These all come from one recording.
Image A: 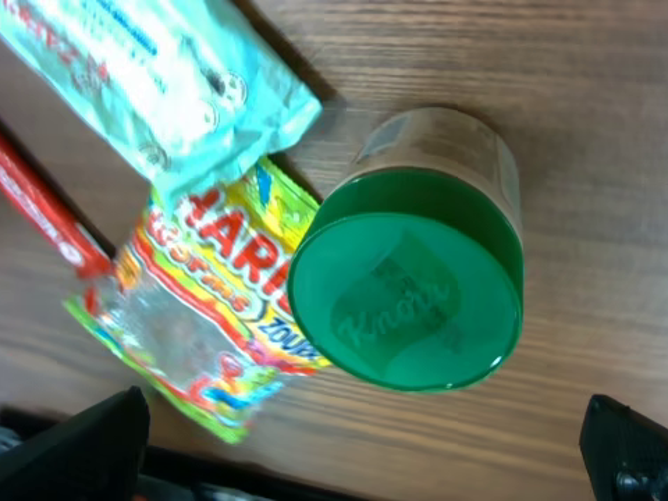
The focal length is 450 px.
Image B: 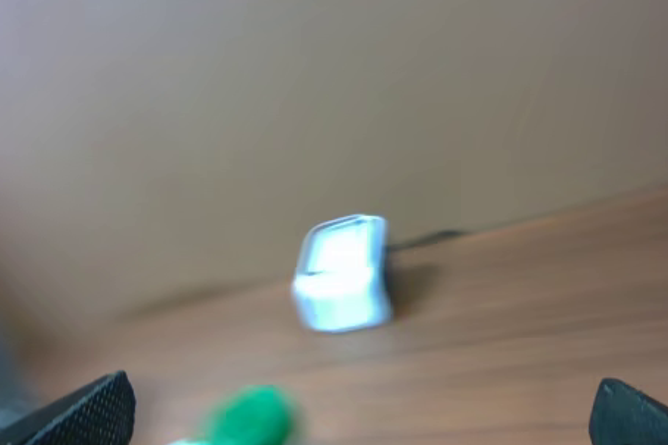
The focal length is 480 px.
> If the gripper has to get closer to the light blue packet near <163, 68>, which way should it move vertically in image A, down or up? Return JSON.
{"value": "up"}
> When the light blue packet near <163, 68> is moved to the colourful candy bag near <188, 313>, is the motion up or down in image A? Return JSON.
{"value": "down"}
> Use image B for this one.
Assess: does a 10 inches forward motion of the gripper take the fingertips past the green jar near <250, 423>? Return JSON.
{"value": true}
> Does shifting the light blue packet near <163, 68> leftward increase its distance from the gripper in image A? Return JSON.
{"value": true}
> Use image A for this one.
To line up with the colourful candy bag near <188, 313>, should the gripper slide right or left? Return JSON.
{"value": "left"}
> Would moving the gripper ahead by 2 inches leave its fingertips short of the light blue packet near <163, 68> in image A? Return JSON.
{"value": true}
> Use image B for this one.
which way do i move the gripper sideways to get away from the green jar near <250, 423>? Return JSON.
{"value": "right"}
